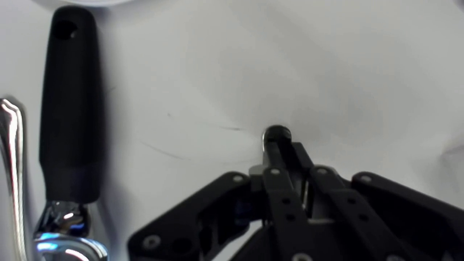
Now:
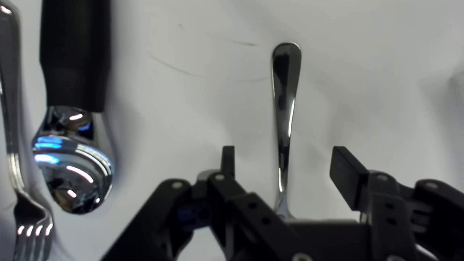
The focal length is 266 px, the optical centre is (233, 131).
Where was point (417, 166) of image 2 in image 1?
hidden
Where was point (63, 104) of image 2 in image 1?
[60, 199]
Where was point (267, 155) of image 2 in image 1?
hidden
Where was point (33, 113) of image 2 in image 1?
[36, 197]
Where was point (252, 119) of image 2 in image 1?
hidden
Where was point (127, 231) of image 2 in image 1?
on the gripper
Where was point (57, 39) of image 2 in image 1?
[54, 143]
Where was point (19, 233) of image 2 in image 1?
out of view
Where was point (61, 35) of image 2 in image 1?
[57, 139]
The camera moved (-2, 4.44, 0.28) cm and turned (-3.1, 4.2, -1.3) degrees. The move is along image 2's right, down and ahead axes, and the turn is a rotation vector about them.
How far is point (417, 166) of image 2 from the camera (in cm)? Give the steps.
Same point in image 1: hidden, so can't triangulate
Depth ≈ 19.5 cm
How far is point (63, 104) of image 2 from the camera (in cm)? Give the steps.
Same point in image 1: (60, 199)
Lens distortion: small
Corrected for the turn = (60, 199) rotated by (3.1, -4.2, 1.3) degrees = (32, 183)
Disparity in y = 183 − 104 = 79 px
Pixels from centre = 183 − 131 = 52 px
Depth = (focal length × move down − pixels from centre × move ahead) / disparity = (266 × 4.44 − 52 × 0.28) / 79 = (1181.04 − 14.56) / 79 = 1166.48 / 79 = 14.8 cm
